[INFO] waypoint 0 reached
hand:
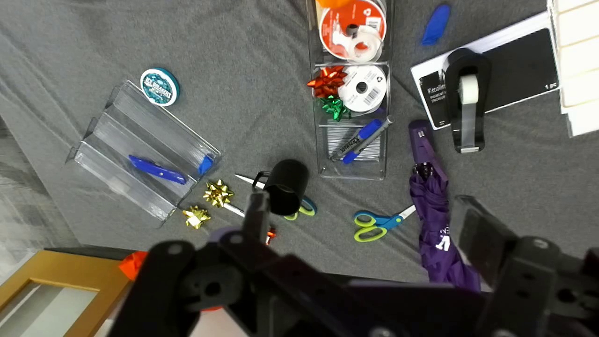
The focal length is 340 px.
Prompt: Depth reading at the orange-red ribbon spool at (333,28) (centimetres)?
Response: 51.8 cm.

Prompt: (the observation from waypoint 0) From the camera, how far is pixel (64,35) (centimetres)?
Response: 68.9 cm.

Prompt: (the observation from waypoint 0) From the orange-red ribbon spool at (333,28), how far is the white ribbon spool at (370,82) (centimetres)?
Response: 11.4 cm.

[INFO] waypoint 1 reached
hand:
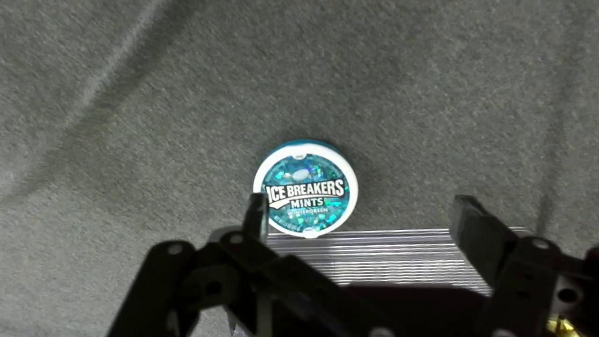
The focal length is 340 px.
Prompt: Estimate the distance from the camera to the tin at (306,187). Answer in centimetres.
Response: 25.6 cm.

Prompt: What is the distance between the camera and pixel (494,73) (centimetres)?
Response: 23.4 cm.

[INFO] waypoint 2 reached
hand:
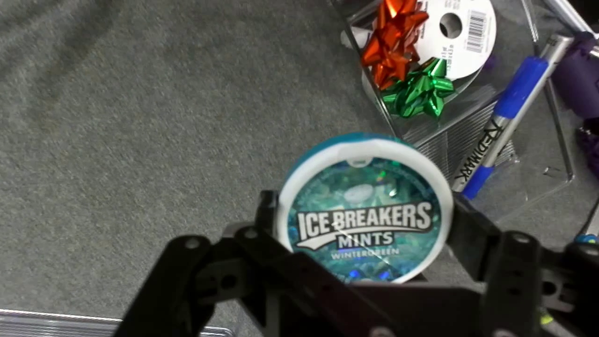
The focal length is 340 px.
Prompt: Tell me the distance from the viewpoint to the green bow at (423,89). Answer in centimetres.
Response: 26.3 cm.

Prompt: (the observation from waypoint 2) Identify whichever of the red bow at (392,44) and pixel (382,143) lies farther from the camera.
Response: The red bow at (392,44).

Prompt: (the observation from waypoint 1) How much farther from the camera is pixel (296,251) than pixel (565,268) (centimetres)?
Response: 18.8 cm.

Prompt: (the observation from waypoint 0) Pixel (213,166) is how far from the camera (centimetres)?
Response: 81.2 cm.

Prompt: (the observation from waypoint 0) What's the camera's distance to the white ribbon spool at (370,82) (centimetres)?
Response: 58.3 cm.

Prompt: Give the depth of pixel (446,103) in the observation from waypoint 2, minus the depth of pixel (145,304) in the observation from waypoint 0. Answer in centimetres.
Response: 22.9 cm.

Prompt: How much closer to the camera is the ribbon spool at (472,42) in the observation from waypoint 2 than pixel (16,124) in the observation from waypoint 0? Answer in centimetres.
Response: 59.0 cm.

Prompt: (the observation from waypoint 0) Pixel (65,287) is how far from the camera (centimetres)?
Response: 199.5 cm.

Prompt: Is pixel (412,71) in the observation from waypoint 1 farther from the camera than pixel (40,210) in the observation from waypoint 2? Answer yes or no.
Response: No.

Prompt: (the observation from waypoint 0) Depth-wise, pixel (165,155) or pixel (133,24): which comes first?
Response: Pixel (133,24).

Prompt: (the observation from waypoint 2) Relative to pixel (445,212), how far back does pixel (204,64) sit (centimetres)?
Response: 12.9 cm.

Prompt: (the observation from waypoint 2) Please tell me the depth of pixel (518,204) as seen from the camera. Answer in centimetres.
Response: 37.7 cm.

